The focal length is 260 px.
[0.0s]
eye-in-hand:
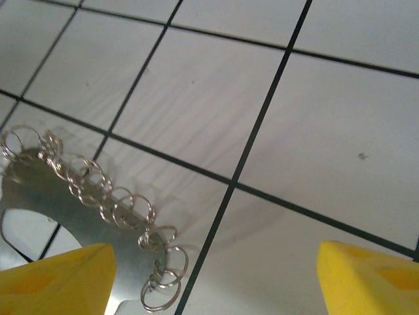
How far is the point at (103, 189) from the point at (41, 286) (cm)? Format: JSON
{"value_cm": 11.2}
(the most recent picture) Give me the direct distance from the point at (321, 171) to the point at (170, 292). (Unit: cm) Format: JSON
{"value_cm": 11.1}
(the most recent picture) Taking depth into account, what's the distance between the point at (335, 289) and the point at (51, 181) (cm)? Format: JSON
{"value_cm": 18.9}
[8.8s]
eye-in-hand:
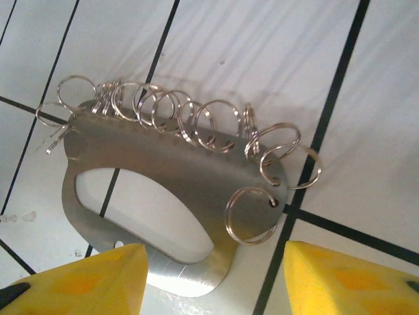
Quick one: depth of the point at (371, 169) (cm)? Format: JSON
{"value_cm": 9.5}
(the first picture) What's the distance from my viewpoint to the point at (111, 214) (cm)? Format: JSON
{"value_cm": 16.9}
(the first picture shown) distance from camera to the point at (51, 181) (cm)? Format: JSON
{"value_cm": 18.7}
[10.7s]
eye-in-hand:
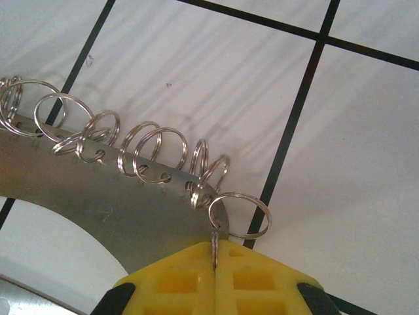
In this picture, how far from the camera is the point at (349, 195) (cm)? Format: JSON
{"value_cm": 10.0}
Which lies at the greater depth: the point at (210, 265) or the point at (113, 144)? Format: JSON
{"value": "point at (113, 144)"}
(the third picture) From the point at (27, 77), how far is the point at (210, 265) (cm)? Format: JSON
{"value_cm": 11.9}
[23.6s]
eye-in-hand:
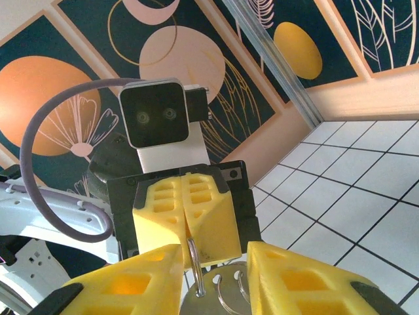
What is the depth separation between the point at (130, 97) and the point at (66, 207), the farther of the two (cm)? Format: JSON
{"value_cm": 14.4}
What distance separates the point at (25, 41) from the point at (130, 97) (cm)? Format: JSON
{"value_cm": 69.9}
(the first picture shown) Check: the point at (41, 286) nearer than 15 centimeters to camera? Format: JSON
{"value": true}
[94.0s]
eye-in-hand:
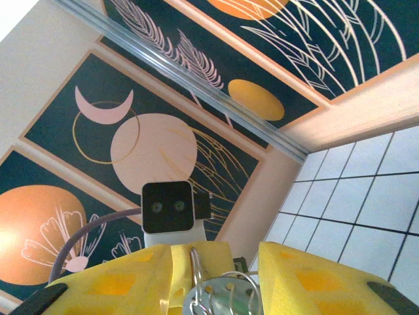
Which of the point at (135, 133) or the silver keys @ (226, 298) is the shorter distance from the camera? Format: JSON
{"value": "silver keys @ (226, 298)"}
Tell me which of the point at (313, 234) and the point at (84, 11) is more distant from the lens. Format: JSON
{"value": "point at (84, 11)"}
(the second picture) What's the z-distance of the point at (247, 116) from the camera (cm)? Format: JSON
{"value_cm": 12.0}
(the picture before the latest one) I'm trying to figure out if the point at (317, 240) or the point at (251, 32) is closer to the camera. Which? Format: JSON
{"value": "point at (317, 240)"}
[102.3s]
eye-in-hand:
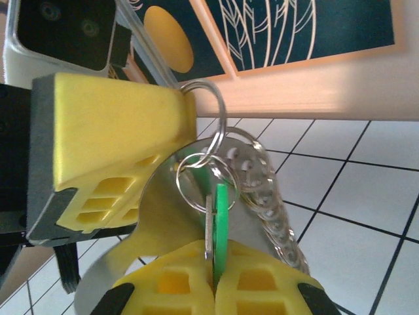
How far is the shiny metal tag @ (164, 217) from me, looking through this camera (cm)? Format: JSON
{"value_cm": 8.5}
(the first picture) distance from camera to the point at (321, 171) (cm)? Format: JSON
{"value_cm": 14.8}
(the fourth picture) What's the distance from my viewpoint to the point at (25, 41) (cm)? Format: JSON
{"value_cm": 65.5}
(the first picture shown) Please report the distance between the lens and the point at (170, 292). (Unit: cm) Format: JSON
{"value_cm": 14.6}
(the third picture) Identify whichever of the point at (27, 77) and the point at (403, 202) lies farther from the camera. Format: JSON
{"value": "point at (27, 77)"}
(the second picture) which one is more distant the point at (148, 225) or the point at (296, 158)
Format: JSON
{"value": "point at (148, 225)"}
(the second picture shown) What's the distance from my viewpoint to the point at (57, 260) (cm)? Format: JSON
{"value_cm": 16.1}
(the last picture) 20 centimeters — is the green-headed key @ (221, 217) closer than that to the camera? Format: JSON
{"value": true}
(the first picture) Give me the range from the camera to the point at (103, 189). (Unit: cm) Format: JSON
{"value_cm": 17.6}
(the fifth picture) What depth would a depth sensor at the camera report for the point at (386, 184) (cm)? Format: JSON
{"value_cm": 43.7}
